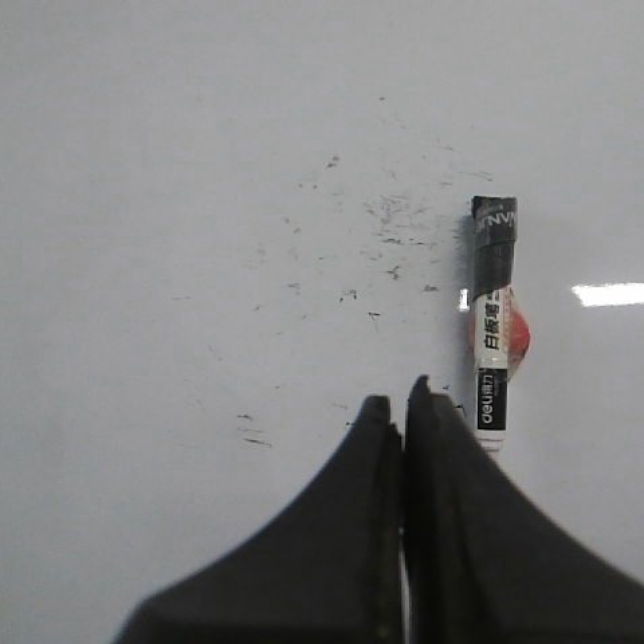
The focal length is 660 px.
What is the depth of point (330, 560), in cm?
6.7
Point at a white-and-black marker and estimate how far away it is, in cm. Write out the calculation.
Pixel: (494, 213)
Opposite edges: (494, 197), (494, 451)
Apparent size = 451 − 197 = 254 px
Physical size ≈ 11.7 cm
Depth = focal length × physical size ÷ apparent size = 660 × 11.7 ÷ 254 = 30.4 cm
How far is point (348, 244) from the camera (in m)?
0.33
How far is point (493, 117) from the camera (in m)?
0.34
